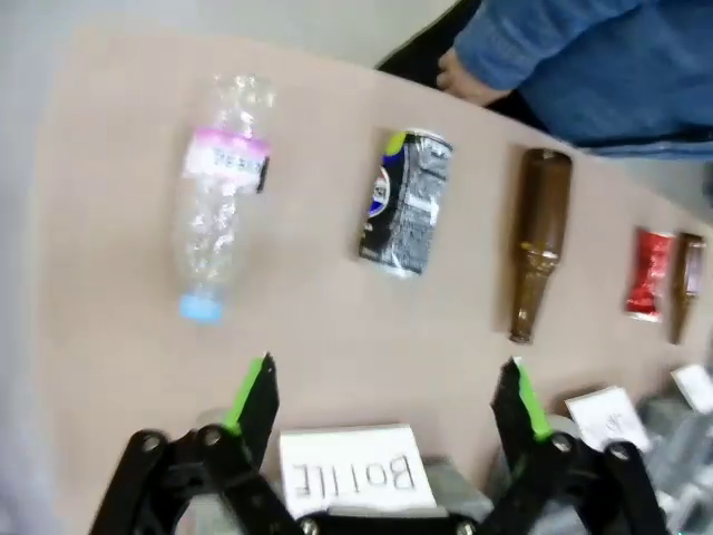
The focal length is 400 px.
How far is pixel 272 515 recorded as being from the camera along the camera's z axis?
76mm

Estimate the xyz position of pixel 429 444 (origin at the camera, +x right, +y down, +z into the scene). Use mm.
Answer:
(90, 184, 412)

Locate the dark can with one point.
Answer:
[407, 201]

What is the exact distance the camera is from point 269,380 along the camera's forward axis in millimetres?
142

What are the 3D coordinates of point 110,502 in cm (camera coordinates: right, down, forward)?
(-5.6, 5.3, 7.3)

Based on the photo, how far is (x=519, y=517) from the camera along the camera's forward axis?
72 millimetres

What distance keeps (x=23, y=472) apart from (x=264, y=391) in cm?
28.5

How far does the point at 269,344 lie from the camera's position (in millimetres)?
324

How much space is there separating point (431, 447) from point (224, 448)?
1.209 feet

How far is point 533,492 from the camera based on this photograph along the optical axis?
0.259ft

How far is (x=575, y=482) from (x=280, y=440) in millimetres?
282

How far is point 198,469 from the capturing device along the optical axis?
93 millimetres

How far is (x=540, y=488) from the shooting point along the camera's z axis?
80mm

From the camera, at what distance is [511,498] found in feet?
0.256

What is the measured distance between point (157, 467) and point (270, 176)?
25.7 cm
